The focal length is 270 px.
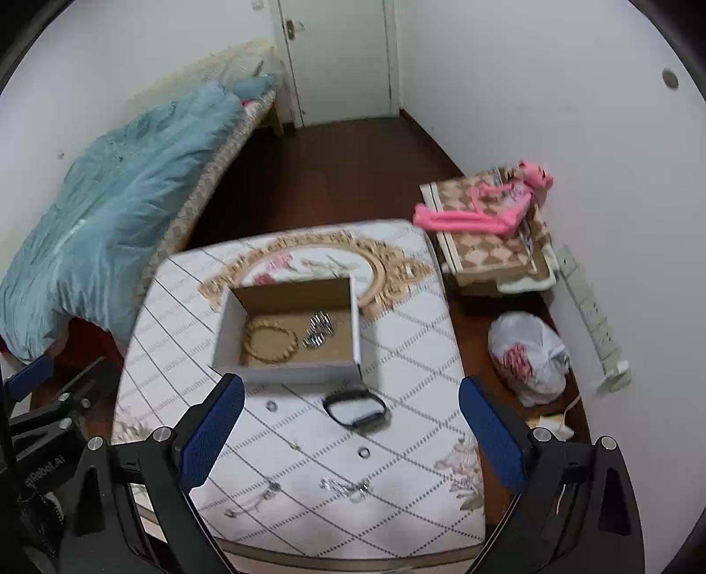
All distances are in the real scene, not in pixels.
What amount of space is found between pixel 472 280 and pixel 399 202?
0.687m

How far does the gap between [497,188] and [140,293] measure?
1.058 m

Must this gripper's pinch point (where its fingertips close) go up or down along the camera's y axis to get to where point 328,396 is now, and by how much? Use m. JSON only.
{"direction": "down", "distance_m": 0.079}

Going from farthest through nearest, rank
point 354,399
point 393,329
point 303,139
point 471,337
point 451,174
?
1. point 303,139
2. point 451,174
3. point 471,337
4. point 393,329
5. point 354,399

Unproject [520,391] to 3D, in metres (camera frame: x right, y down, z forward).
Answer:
(0.473, 0.254, 0.622)

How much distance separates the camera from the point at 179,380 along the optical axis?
1.143 ft

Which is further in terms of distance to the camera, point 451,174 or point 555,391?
point 451,174

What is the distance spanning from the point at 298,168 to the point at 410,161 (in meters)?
0.689

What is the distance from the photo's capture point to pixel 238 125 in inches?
39.65

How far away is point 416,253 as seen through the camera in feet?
1.450

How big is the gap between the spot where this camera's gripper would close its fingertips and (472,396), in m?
0.058

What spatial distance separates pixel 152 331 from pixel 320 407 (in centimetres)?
34.9

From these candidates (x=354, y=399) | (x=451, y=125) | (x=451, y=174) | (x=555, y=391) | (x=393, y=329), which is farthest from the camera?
(x=451, y=174)

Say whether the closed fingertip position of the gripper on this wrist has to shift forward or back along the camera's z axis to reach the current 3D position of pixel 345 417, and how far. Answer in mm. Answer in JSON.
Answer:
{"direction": "forward", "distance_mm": 178}

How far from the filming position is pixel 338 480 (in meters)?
0.264

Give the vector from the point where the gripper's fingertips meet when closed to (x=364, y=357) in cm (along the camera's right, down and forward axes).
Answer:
(1.7, 3.8, 22.1)

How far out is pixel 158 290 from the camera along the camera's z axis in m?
0.461

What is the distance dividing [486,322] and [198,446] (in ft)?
2.971

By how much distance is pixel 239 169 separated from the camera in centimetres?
164.9

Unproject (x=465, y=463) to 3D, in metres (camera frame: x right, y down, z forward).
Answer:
(0.133, 0.190, 0.256)

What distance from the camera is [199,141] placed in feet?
2.315

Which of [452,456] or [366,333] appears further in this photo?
[366,333]

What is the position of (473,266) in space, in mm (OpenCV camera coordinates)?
(341, -96, 704)

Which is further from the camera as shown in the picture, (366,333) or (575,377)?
(575,377)

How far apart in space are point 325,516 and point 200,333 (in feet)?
1.077

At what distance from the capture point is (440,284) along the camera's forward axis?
41.1 cm

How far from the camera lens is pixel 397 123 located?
73.30 inches
